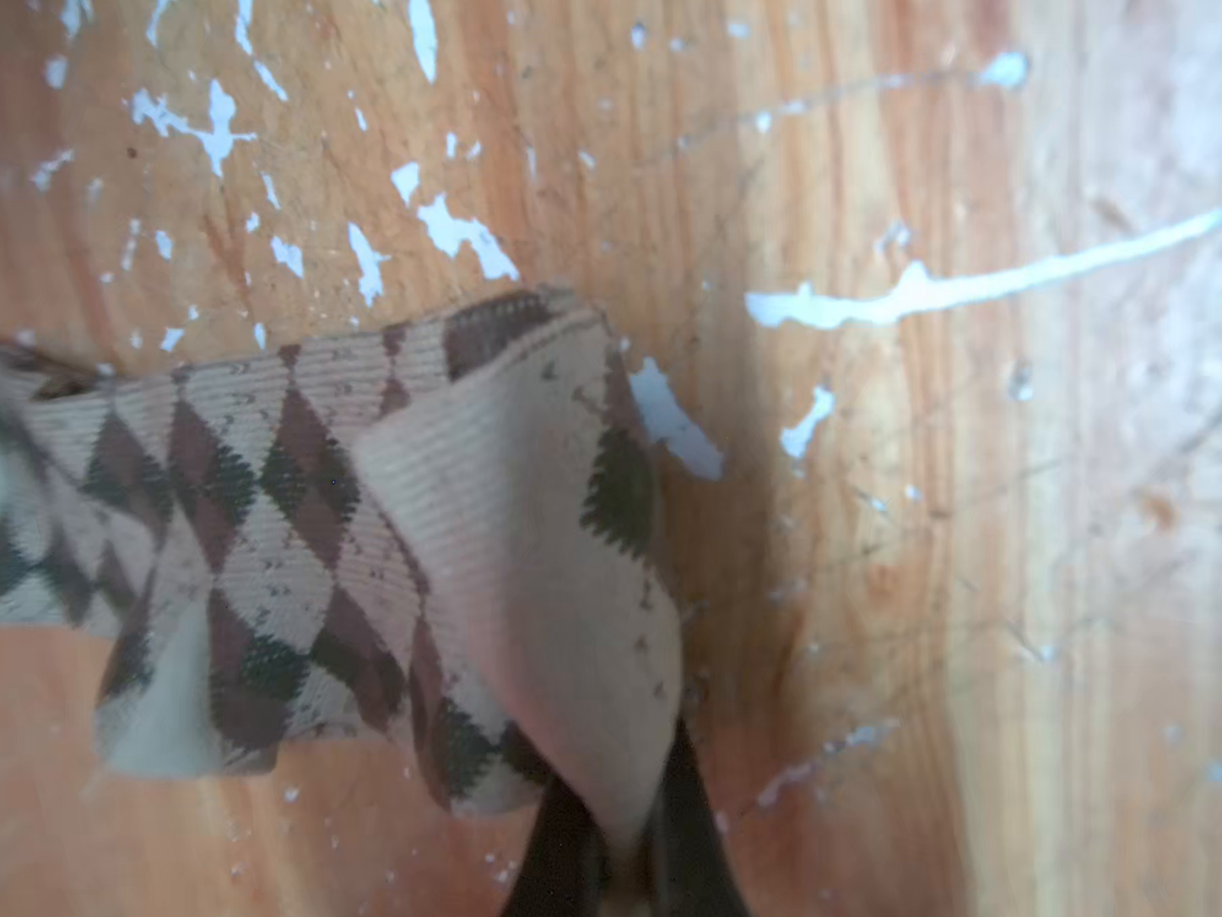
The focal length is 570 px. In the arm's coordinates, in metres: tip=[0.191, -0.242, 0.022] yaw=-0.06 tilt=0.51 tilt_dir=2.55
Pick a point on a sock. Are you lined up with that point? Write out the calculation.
Sock: at (165, 512)
Where the gripper would land: (634, 690)
Offset right in the picture ≈ -0.128 m
Offset up in the picture ≈ 0.013 m
Picture right, in the arm's axes = (cos(yaw), sin(yaw)) = (cos(-0.06), sin(-0.06)) = (0.998, -0.060)
Picture up, in the arm's axes = (-sin(yaw), cos(yaw)) = (0.060, 0.998)
Move = offset right · picture right + offset up · picture up = -0.128 · (0.998, -0.060) + 0.013 · (0.060, 0.998) = (-0.127, 0.021) m
New position = tip + move = (0.191, -0.242) + (-0.127, 0.021) = (0.064, -0.221) m
Length of the move = √((-0.127)² + 0.021²) = 0.129 m
Lined up (within 0.02 m)? 0.129 ≥ 0.02, so no
